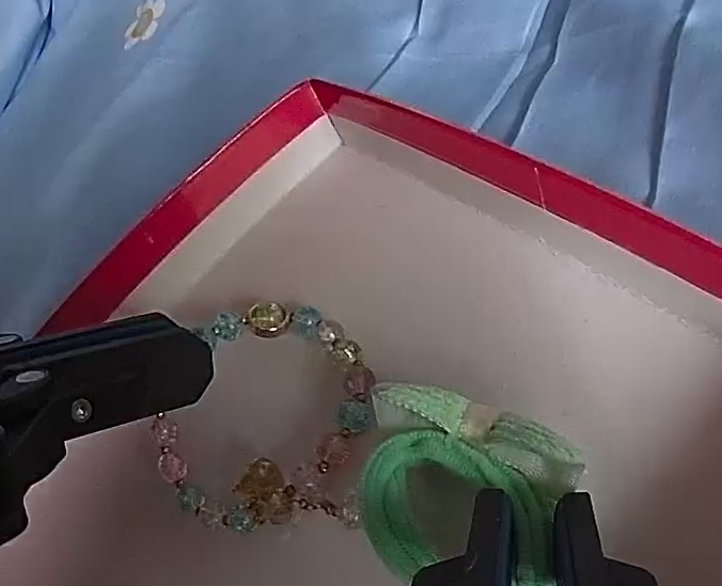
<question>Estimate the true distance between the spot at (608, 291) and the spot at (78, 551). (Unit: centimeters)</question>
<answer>16.3 centimeters</answer>
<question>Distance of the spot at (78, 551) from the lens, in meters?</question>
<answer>0.171 meters</answer>
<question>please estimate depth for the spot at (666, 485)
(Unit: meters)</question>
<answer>0.115 meters</answer>
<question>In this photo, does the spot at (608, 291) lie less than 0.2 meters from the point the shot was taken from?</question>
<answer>yes</answer>
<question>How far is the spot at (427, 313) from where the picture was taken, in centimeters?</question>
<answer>16.7 centimeters</answer>
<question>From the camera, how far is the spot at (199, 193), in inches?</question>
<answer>8.0 inches</answer>
